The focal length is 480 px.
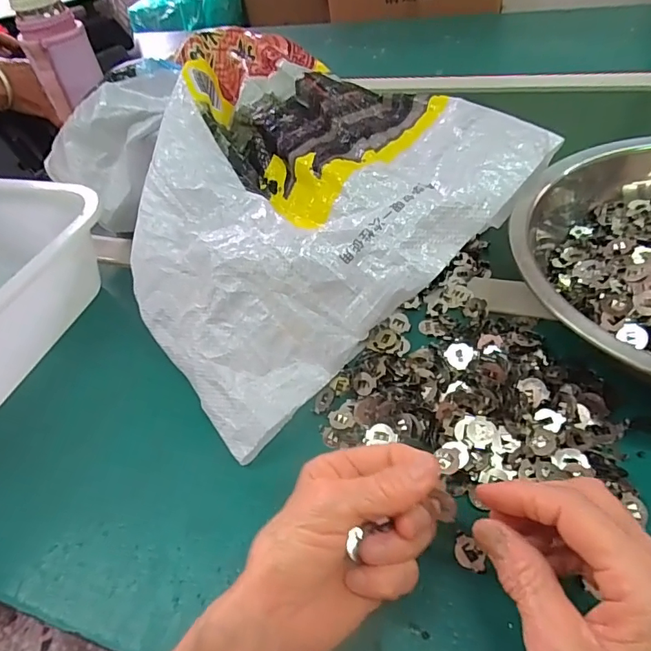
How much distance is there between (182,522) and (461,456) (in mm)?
186

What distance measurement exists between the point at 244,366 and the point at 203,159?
177 millimetres

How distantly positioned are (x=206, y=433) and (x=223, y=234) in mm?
147

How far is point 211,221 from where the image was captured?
0.370 meters

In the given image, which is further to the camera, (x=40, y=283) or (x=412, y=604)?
(x=40, y=283)

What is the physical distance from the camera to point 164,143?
0.387 metres

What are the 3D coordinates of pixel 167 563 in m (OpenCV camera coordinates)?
(-0.098, 0.148, 0.295)

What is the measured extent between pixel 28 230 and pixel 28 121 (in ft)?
0.957

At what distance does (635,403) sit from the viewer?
12.49 inches

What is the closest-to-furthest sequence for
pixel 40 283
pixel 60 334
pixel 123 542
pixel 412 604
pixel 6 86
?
pixel 412 604 → pixel 123 542 → pixel 40 283 → pixel 60 334 → pixel 6 86

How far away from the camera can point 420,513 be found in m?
0.231

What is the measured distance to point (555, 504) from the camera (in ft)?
0.655

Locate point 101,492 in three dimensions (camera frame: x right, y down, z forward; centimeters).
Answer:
(-16.0, 11.9, 34.0)

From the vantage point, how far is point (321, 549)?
0.706 ft

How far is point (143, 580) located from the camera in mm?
290

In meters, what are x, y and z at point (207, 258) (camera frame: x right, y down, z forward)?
(-0.085, -0.049, 0.343)

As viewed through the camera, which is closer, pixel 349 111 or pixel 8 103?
pixel 349 111

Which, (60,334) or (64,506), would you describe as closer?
(64,506)

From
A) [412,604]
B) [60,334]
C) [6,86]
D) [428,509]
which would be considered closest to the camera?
[428,509]

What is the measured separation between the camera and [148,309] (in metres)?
0.387

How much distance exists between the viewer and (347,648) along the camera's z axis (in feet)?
0.815

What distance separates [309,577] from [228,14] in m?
2.402

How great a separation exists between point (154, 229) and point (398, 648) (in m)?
0.329
